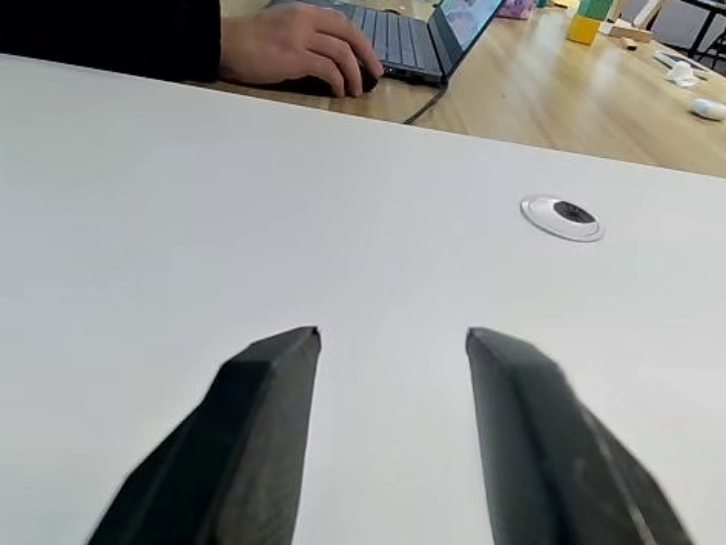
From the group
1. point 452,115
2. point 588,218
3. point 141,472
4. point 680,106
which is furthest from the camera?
point 680,106

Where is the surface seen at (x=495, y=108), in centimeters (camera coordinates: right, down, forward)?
(14.8, -18.3, 52.4)

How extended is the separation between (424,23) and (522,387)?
2.540ft

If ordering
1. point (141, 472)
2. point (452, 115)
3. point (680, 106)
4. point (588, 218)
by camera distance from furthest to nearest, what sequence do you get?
point (680, 106), point (452, 115), point (588, 218), point (141, 472)

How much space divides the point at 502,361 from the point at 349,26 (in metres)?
0.47

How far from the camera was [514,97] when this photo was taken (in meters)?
0.57

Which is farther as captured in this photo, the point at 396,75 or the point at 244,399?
the point at 396,75

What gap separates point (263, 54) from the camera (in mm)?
431

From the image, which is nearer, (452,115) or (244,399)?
(244,399)

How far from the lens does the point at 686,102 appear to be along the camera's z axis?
708 millimetres

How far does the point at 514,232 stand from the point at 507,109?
0.913 feet

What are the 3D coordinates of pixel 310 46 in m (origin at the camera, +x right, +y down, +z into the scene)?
(-0.049, -0.212, 0.449)

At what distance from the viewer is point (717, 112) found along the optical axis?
0.65m

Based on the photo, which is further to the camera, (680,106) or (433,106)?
(680,106)

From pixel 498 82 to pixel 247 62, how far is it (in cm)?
32.9

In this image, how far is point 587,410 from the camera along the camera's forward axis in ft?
0.21

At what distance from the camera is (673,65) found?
2.902 feet

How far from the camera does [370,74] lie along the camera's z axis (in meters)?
0.48

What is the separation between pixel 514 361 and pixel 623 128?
578 millimetres

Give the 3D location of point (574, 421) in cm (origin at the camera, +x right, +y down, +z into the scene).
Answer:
(2.9, 2.1, 6.3)

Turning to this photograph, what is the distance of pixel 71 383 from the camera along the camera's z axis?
172mm

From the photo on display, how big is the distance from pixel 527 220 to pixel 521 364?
26.5 cm

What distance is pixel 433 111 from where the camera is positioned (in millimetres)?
485
